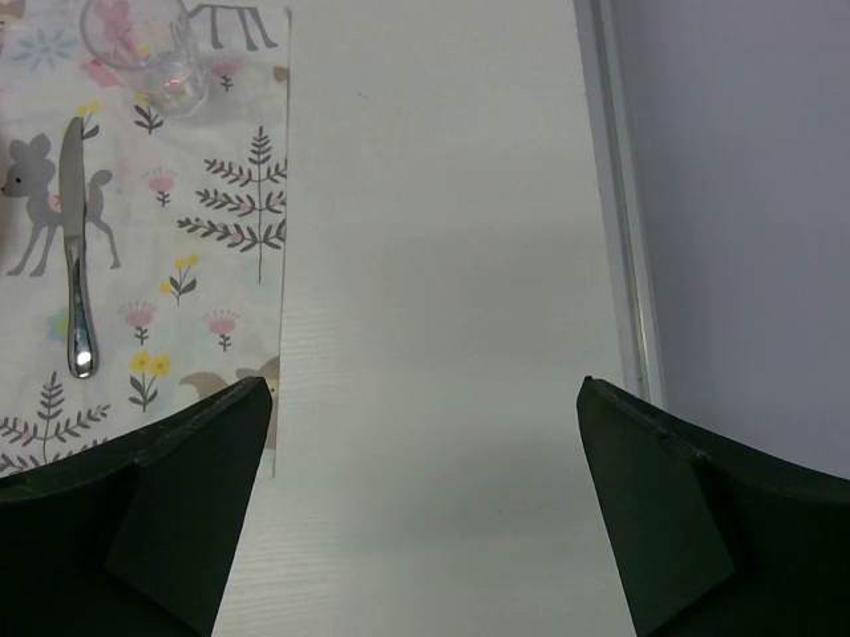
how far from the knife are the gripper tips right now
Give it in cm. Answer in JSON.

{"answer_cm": 32.2}

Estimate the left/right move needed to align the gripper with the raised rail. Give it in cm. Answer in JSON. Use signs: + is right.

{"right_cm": 15.1}

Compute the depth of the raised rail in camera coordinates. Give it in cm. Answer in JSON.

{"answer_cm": 41.1}

